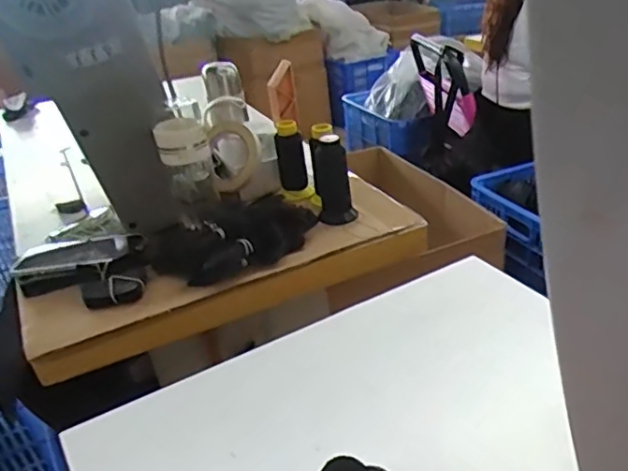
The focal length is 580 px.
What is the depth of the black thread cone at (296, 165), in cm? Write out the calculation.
Opposite edges: (282, 120), (300, 201)
Real size ≈ 12.9 cm
Apparent size = √((300 - 282)² + (201 - 120)²) = 83 px
Depth = focal length · real size / apparent size = 580 · 12.9 / 83 = 90.1 cm
